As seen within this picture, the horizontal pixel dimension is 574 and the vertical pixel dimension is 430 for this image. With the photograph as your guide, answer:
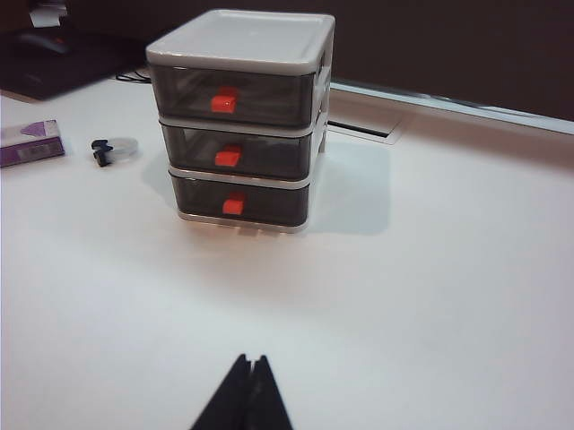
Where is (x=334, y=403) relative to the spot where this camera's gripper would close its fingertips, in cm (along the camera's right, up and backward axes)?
(3.5, -8.0, -15.6)

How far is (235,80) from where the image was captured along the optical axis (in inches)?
12.06

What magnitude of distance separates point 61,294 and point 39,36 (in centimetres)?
64.2

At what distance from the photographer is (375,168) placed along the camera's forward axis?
0.483m

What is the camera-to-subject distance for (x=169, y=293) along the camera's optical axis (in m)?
0.323

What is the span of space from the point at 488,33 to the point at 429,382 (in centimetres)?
45.4

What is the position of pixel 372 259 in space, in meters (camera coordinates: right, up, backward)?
(0.070, -0.040, -0.356)

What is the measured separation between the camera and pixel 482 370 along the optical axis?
27.1 cm

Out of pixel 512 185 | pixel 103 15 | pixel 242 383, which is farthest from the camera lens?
pixel 103 15

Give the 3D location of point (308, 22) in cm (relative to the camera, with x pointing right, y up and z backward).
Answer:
(1.6, 18.5, -39.6)

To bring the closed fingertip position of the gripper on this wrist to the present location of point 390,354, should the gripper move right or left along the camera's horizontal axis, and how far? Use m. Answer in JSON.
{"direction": "right", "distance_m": 0.076}

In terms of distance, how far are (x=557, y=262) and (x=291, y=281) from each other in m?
0.232

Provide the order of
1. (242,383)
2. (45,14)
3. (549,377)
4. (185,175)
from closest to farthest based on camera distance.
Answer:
(242,383) → (549,377) → (185,175) → (45,14)

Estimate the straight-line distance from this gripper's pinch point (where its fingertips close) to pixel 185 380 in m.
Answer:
0.191

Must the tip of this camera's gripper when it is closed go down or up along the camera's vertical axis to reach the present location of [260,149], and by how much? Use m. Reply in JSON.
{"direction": "up", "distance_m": 0.091}

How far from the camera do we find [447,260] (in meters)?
0.357

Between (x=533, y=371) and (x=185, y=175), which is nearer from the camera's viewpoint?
(x=533, y=371)

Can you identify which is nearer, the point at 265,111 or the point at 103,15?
the point at 265,111

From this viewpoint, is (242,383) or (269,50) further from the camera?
(269,50)

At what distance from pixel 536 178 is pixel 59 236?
50.3cm

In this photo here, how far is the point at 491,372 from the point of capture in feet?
0.884

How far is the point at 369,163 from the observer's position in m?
0.493

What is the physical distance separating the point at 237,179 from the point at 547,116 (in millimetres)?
483

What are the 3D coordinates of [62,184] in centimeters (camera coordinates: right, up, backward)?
(-25.2, 3.2, -44.9)

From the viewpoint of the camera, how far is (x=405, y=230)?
389 mm

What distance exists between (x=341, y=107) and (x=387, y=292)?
0.383 metres

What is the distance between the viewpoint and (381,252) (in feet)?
1.194
